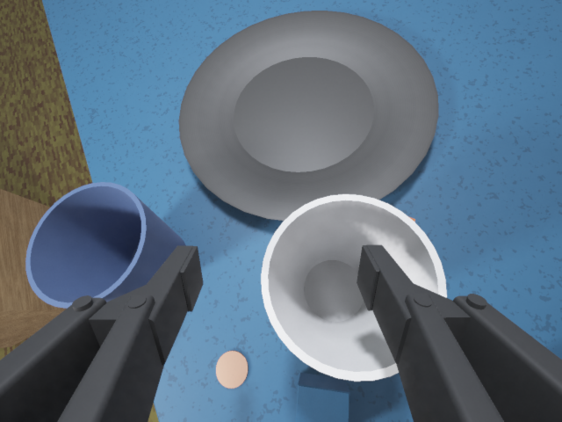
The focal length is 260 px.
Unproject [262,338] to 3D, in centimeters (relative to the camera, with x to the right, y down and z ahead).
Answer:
(-1.4, 10.0, 20.6)

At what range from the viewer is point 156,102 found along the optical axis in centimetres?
30.4

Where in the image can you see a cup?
(328, 281)

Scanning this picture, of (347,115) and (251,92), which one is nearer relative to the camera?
(347,115)

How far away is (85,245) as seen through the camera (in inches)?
7.83

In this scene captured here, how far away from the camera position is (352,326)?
17.4 centimetres

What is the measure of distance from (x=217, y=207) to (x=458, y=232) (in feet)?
0.691

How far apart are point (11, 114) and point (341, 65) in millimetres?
2360

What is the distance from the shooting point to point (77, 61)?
0.347m

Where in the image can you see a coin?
[232,369]

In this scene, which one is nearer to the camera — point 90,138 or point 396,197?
point 396,197

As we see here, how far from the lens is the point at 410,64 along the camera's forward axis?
0.257m

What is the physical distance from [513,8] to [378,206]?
0.345 m

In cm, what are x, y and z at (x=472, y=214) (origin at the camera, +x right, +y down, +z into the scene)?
(16.0, 0.3, 21.8)

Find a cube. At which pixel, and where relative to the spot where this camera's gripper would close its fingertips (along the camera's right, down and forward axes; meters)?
(322,399), offset (0.026, 0.094, 0.053)

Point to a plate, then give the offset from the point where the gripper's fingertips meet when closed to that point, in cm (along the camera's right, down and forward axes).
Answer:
(307,112), offset (2.8, -12.3, 16.0)

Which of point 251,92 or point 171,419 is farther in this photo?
point 251,92

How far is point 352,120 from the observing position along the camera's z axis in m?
0.258

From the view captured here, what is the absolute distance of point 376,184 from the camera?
22.1 cm

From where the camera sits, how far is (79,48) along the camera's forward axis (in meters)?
0.355

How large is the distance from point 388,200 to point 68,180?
5.894ft
